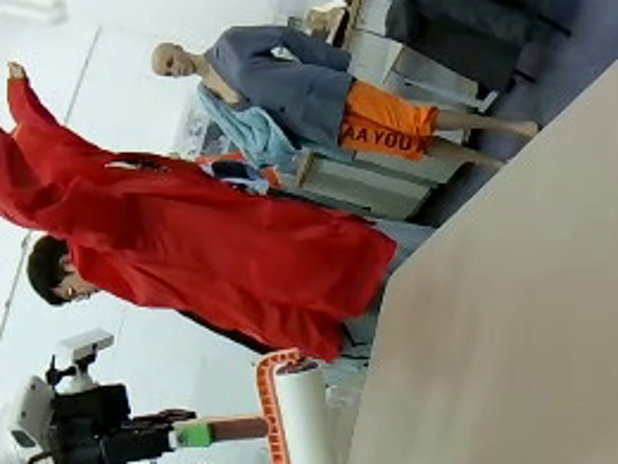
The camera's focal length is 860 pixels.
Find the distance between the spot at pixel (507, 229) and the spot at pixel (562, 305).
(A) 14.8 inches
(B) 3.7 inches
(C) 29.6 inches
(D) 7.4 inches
D
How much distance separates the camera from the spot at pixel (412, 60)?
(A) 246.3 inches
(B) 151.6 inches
B
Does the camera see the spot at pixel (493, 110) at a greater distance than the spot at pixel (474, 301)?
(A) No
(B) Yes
B
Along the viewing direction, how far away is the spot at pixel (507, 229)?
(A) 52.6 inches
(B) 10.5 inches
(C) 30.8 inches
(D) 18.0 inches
C
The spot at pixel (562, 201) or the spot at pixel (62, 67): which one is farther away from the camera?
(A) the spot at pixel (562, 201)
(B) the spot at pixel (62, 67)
B
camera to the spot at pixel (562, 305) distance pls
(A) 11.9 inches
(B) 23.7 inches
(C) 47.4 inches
B
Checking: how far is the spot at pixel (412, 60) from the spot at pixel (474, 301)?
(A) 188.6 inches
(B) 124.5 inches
B
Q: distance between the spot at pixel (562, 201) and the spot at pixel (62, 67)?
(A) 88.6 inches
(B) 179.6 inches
B
